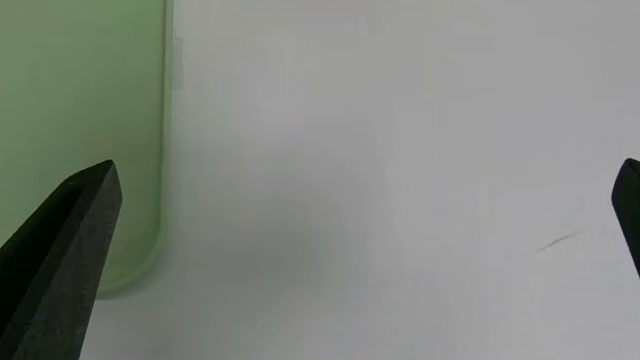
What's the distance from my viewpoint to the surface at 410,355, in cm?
Somewhere near 31.6 cm.
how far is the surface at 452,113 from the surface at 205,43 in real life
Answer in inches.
~5.5 in
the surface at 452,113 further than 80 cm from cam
No
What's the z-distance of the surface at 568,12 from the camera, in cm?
Estimated at 36.5 cm.
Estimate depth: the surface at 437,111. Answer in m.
0.350 m, roughly.
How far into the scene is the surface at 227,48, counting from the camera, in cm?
Around 36.1 cm.
